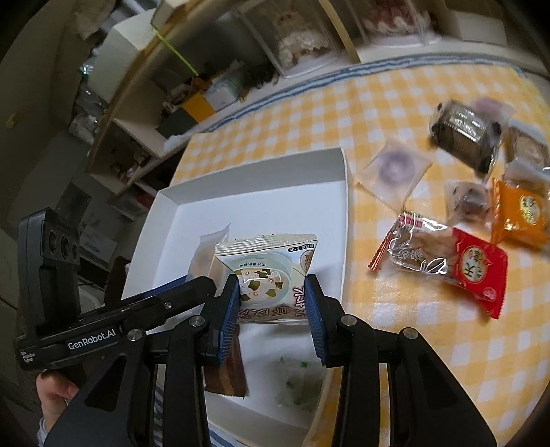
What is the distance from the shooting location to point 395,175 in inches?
7.31

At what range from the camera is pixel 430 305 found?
12.7cm

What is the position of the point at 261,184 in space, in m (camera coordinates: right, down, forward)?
(-0.010, -0.053, 0.262)

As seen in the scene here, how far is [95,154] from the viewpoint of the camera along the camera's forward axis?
71.5cm

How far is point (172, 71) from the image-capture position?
0.589m

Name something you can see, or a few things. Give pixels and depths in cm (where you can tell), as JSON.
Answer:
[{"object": "orange packet", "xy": [523, 213]}, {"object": "pale green-speckled sweet", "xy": [296, 385], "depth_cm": 14.4}, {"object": "purple ring cookie", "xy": [392, 172]}, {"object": "silver soup packet", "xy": [272, 272], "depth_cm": 11.1}, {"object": "dark biscuit pack", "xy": [464, 134]}, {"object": "brown packet", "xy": [230, 371], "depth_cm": 17.4}]

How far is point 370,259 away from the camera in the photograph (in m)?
0.173

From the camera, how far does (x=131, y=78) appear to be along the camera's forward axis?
0.363 meters

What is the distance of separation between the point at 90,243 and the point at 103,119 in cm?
124.2

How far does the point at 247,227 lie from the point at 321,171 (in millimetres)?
110

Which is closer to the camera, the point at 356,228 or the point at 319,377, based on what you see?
the point at 319,377

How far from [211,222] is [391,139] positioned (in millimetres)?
265

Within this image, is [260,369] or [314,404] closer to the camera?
[314,404]

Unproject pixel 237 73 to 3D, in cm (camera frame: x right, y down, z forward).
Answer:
(-9.3, -44.6, 49.2)

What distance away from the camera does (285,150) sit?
288mm

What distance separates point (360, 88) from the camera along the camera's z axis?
0.249m

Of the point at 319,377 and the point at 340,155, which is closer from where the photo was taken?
the point at 319,377

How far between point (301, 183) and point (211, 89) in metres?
0.457
